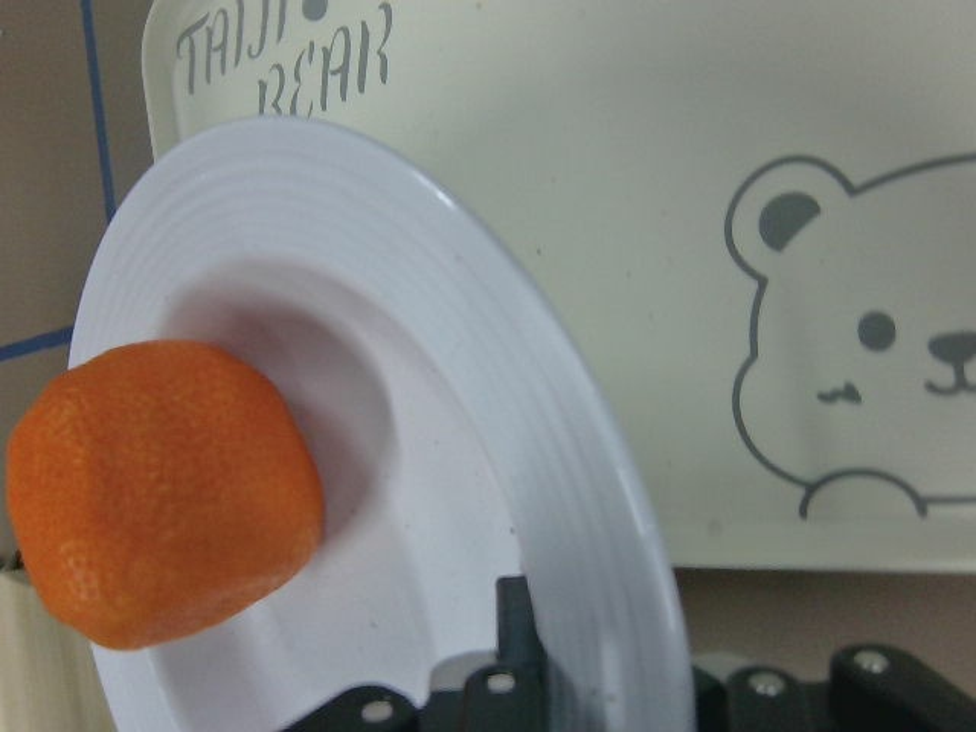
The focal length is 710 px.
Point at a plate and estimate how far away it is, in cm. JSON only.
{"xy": [285, 243], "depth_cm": 14.2}
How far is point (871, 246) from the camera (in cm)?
18.9
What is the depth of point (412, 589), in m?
0.178
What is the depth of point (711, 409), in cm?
21.4
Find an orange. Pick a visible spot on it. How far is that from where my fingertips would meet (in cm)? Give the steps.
Where the fingertips would meet: at (543, 621), depth ≈ 16.0 cm
Orange: at (163, 488), depth ≈ 15.0 cm
Forward = object depth - fingertip depth = 15.0 - 16.0 = -1.0 cm
Right of the fingertips ≈ -8.1 cm
Down from the fingertips ≈ -3.2 cm
Total distance = sqrt(forward^2 + right^2 + down^2) = sqrt((-1.0)^2 + (-8.1)^2 + (-3.2)^2) = 8.8 cm
